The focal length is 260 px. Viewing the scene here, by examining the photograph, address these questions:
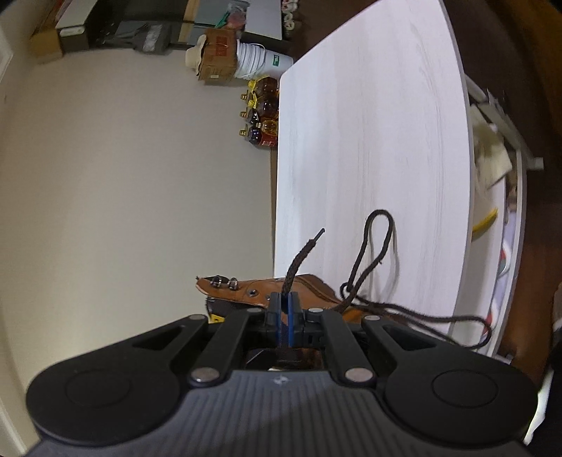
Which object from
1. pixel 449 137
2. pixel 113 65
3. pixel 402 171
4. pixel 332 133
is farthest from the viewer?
pixel 113 65

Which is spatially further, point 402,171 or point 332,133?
point 332,133

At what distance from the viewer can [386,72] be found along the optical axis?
23.7cm

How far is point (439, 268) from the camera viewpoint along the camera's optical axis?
8.22 inches

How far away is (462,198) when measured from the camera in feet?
0.603

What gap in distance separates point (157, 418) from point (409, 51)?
334 millimetres

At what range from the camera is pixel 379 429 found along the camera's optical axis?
0.133 ft

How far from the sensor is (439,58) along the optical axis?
171 millimetres

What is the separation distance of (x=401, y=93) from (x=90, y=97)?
2017 mm

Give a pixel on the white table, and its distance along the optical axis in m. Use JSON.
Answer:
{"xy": [369, 141], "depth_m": 0.281}

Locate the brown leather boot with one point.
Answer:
(281,292)

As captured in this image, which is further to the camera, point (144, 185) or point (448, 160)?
point (144, 185)

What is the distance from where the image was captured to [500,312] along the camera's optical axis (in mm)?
355

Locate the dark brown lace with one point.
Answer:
[299,260]

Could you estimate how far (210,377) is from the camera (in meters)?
0.053

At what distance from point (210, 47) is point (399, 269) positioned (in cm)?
183.2

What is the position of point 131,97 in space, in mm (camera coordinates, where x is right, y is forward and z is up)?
(-1091, 1380, 1014)

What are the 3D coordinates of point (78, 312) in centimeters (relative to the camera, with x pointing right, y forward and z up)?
(-136.5, 124.1, -47.4)

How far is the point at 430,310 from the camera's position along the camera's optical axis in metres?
0.216

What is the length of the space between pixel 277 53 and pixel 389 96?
179.4 cm
